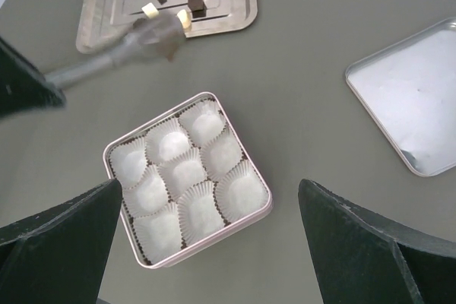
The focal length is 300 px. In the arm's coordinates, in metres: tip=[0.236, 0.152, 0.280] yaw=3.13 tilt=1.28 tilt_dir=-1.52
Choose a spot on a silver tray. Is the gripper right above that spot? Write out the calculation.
Silver tray: at (406, 84)
Where the gripper would land: (256, 238)
Error right in the picture ≈ 0.224 m
Error up in the picture ≈ 0.202 m
Picture right, in the arm's axes = (cos(yaw), sin(yaw)) = (cos(3.13), sin(3.13)) = (-1.000, 0.012)
Picture up, in the arm's axes = (-sin(yaw), cos(yaw)) = (-0.012, -1.000)
Move = error right × picture right + error up × picture up = 0.224 × (-1.000, 0.012) + 0.202 × (-0.012, -1.000) = (-0.226, -0.199) m
New position = tip + move = (0.236, 0.152) + (-0.226, -0.199) = (0.010, -0.047) m
Length of the move = √((-0.226)² + (-0.199)²) = 0.301 m
Lined up (within 0.02 m)? 0.301 ≥ 0.02, so no
